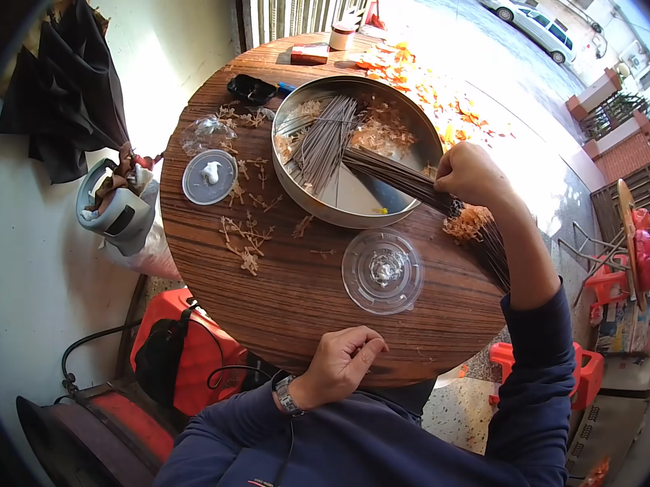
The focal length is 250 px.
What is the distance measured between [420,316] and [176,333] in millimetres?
558

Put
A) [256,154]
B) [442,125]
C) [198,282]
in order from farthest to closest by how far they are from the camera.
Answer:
1. [442,125]
2. [256,154]
3. [198,282]

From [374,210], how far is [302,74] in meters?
0.357

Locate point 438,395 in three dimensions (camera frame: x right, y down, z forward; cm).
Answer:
(56.5, 76.9, 98.9)

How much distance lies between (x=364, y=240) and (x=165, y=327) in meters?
0.523

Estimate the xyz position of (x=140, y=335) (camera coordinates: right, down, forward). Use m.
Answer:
(-0.517, 0.248, 0.515)

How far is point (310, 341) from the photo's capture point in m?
0.355

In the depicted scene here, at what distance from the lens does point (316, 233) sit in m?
0.391

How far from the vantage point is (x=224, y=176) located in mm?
386

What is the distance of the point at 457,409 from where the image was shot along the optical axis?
970 millimetres

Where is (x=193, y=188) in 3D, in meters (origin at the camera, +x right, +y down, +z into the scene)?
(-0.225, -0.095, 0.375)

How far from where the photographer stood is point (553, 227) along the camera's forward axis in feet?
4.233

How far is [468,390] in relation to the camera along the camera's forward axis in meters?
0.995

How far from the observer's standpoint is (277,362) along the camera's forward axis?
33.9 cm

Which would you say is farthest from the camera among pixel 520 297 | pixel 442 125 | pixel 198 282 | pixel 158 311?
pixel 158 311

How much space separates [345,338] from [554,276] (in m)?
0.278

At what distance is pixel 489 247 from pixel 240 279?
0.443 metres

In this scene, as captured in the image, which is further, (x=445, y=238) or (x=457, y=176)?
(x=445, y=238)

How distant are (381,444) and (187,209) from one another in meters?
0.464

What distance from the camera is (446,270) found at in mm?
409

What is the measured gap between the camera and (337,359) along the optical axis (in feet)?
0.915

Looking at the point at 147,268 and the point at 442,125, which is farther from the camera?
the point at 147,268

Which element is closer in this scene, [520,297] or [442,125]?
[520,297]
